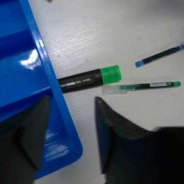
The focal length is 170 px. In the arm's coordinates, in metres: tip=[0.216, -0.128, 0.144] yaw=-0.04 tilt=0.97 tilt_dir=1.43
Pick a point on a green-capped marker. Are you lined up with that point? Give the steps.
Green-capped marker: pixel (89, 78)
Spot straight below the gripper: (67, 98)
Gap right in the picture ≈ 0.042 m
Gap up in the picture ≈ 0.031 m
Picture right, in the arm's axes = (cos(yaw), sin(yaw)) = (cos(-0.04), sin(-0.04)) = (0.999, -0.040)
Picture up, in the arm's axes = (-sin(yaw), cos(yaw)) = (0.040, 0.999)
Move = gap right × picture right + gap up × picture up = 0.042 × (0.999, -0.040) + 0.031 × (0.040, 0.999) = (0.043, 0.029) m
New position = tip + move = (0.216, -0.128) + (0.043, 0.029) = (0.259, -0.099) m
Distance to move = √(0.043² + 0.029²) = 0.052 m
Lined up (within 0.02 m)? 0.052 ≥ 0.02, so no
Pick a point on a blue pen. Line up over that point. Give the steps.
Blue pen: pixel (164, 54)
Spot straight below the gripper: (67, 98)
Gap right in the picture ≈ 0.176 m
Gap up in the picture ≈ 0.076 m
Picture right, in the arm's axes = (cos(yaw), sin(yaw)) = (cos(-0.04), sin(-0.04)) = (0.999, -0.040)
Picture up, in the arm's axes = (-sin(yaw), cos(yaw)) = (0.040, 0.999)
Move = gap right × picture right + gap up × picture up = 0.176 × (0.999, -0.040) + 0.076 × (0.040, 0.999) = (0.179, 0.069) m
New position = tip + move = (0.216, -0.128) + (0.179, 0.069) = (0.395, -0.059) m
Distance to move = √(0.179² + 0.069²) = 0.192 m
Lined up before moving (within 0.02 m)? 0.192 ≥ 0.02, so no
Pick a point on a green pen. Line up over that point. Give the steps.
Green pen: pixel (140, 87)
Spot straight below the gripper: (67, 98)
Gap right in the picture ≈ 0.130 m
Gap up in the picture ≈ 0.017 m
Picture right, in the arm's axes = (cos(yaw), sin(yaw)) = (cos(-0.04), sin(-0.04)) = (0.999, -0.040)
Picture up, in the arm's axes = (-sin(yaw), cos(yaw)) = (0.040, 0.999)
Move = gap right × picture right + gap up × picture up = 0.130 × (0.999, -0.040) + 0.017 × (0.040, 0.999) = (0.131, 0.012) m
New position = tip + move = (0.216, -0.128) + (0.131, 0.012) = (0.347, -0.116) m
Distance to move = √(0.131² + 0.012²) = 0.132 m
Lined up before moving (within 0.02 m)? 0.132 ≥ 0.02, so no
